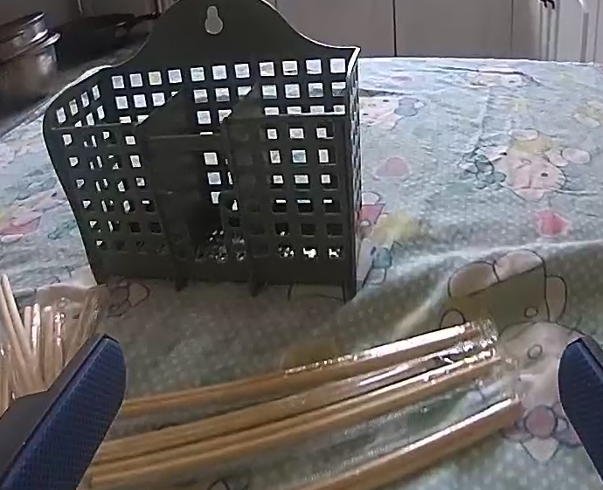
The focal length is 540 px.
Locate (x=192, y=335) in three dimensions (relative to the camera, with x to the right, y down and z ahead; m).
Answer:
(-0.060, 0.050, 0.288)

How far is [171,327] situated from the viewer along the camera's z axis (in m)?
0.29

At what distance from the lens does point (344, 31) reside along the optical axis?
1759 millimetres

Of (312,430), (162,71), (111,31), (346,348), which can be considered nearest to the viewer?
(312,430)

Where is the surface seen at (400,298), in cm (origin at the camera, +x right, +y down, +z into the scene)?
(5.3, 2.9, 28.8)

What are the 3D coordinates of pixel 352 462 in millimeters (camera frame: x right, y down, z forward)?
(20, 91, 210)

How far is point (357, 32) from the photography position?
175.5 cm

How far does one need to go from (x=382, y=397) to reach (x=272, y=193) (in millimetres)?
119

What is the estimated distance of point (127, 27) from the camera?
5.257 feet

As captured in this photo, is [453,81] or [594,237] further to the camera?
[453,81]

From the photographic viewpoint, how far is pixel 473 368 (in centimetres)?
24.3

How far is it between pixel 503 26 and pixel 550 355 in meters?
1.71

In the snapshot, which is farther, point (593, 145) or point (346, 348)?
point (593, 145)

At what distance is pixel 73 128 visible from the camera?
0.917 ft

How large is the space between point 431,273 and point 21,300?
261 mm

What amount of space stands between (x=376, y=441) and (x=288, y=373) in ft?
0.18

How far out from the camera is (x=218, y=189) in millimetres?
295

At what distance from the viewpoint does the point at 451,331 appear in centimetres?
26.5

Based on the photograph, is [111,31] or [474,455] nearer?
[474,455]

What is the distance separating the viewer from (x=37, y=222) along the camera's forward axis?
0.41 meters

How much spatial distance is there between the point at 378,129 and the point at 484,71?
23.5cm

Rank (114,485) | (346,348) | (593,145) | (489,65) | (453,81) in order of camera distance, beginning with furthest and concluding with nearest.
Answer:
(489,65), (453,81), (593,145), (346,348), (114,485)
